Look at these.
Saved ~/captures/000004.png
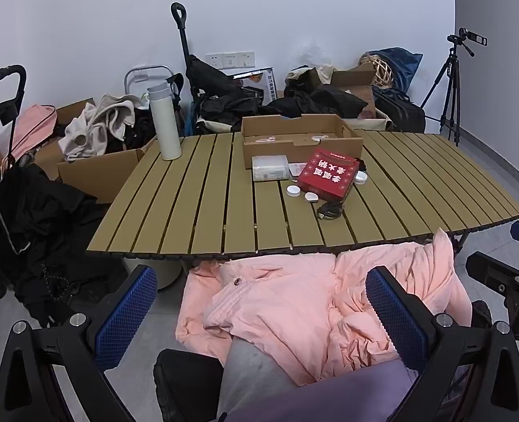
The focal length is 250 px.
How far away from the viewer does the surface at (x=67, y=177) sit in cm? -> The camera is 73.6 cm from the surface at (x=67, y=177).
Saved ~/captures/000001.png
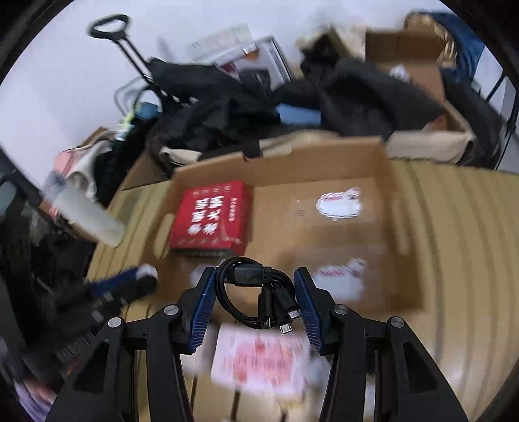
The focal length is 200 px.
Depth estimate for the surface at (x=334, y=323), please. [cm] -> About 6.4 cm.
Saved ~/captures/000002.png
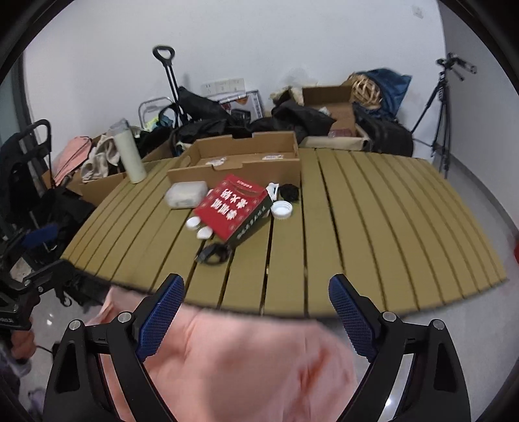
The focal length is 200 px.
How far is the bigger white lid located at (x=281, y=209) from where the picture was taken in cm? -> 36.8 cm.
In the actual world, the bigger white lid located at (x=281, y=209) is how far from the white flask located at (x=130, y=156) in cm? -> roughly 51.1 cm
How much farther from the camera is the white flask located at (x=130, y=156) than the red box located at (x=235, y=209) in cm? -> Something like 18.9 cm.
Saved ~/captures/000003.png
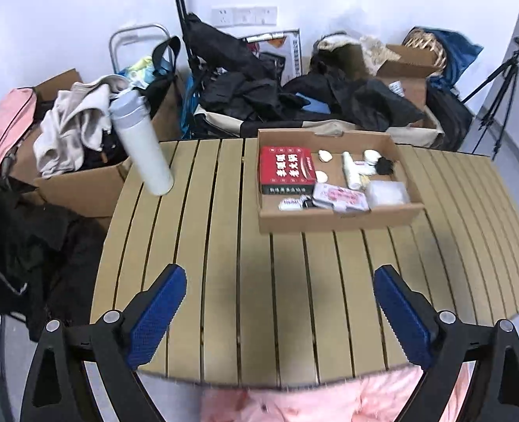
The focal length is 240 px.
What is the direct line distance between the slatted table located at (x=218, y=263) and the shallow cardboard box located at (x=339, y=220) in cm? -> Somewhere around 22.2 cm.
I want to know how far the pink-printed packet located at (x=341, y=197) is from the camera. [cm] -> Depth: 43.4 cm.
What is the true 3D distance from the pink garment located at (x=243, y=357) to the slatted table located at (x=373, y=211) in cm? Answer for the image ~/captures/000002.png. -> Just about 35.0 cm.
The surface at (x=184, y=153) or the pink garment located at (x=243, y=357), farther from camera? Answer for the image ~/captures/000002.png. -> The surface at (x=184, y=153) sits farther back.
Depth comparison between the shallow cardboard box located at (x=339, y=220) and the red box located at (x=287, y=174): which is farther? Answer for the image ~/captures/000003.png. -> Probably the red box.
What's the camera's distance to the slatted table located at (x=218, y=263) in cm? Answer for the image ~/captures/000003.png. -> About 40.6 cm.
